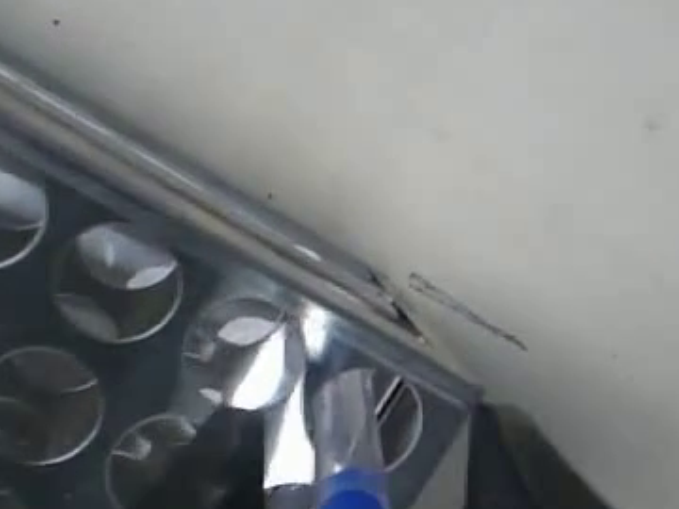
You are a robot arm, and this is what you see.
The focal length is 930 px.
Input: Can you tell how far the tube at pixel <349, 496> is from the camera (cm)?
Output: 15.1 cm
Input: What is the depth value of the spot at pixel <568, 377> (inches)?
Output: 11.1 in
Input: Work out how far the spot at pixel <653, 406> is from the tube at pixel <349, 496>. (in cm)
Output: 16.7 cm
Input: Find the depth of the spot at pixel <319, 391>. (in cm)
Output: 17.7 cm
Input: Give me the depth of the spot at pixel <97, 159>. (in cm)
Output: 16.7 cm
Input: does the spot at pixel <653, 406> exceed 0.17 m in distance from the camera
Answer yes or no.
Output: Yes
